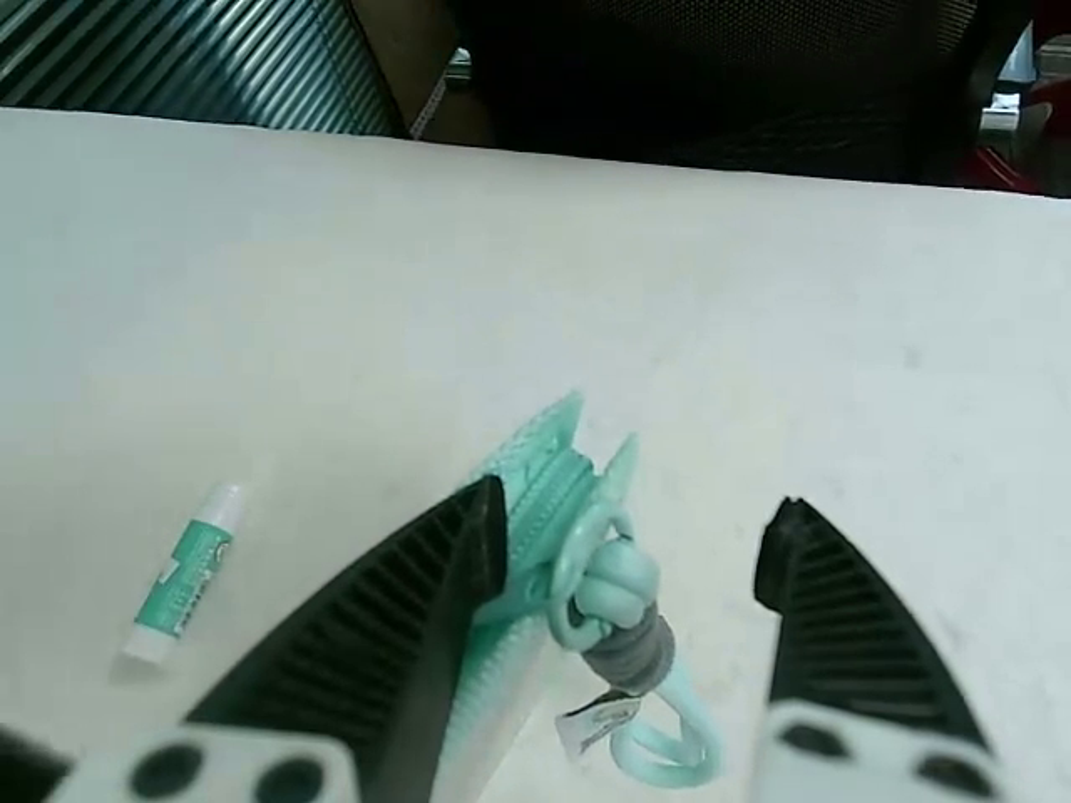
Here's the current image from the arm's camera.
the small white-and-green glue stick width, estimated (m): 0.018
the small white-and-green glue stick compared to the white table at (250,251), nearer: small white-and-green glue stick
